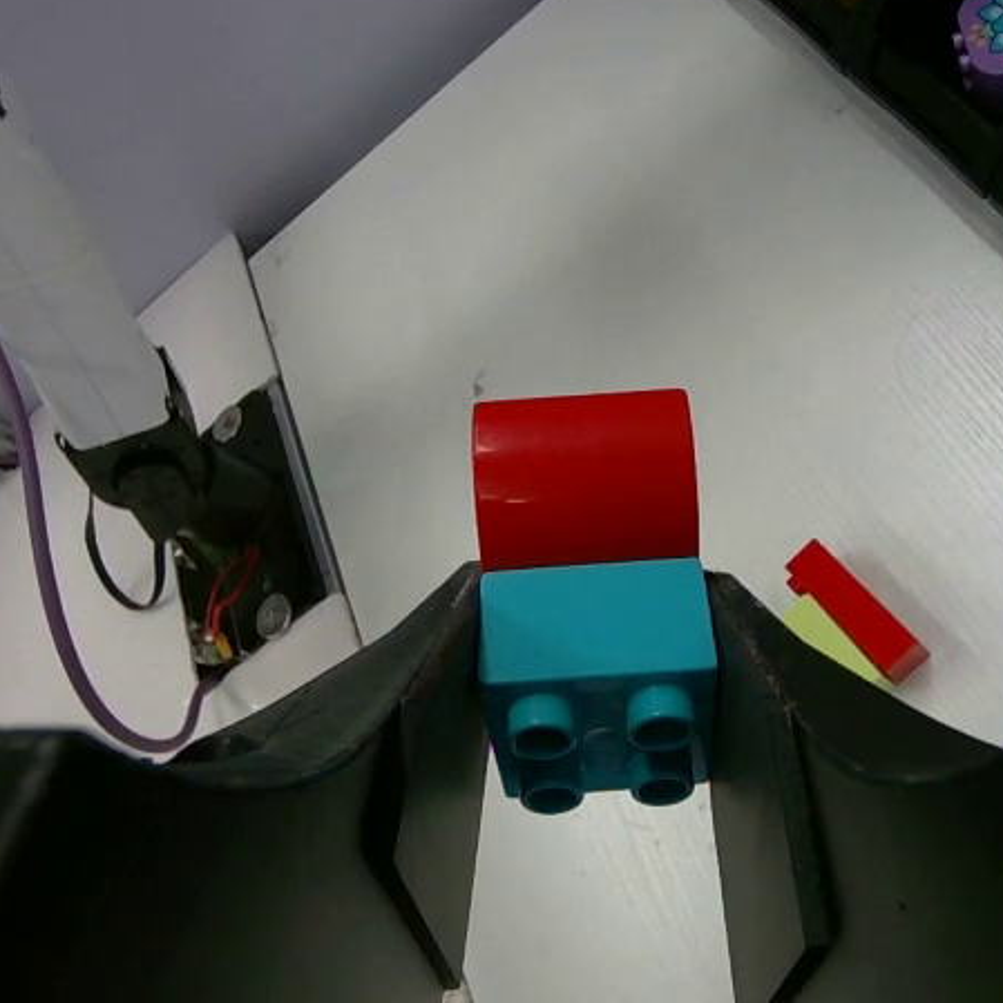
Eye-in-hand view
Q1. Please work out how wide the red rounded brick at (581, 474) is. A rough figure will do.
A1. Approximately 0.03 m

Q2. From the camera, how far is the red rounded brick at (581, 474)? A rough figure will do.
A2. Approximately 0.13 m

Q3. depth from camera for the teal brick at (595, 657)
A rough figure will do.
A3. Approximately 0.12 m

